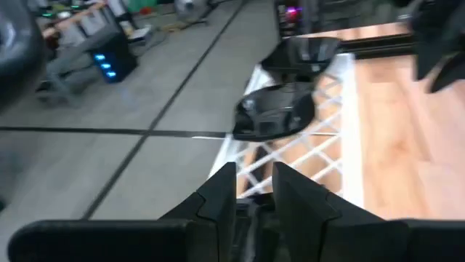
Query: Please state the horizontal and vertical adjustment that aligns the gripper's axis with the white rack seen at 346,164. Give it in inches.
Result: In gripper coordinates, pointing the fingers straight at the white rack seen at 346,164 calls for a shift of 3.7 in to the right and 1.8 in down.
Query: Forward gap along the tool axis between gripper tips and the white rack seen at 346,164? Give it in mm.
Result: Around 100 mm to go.
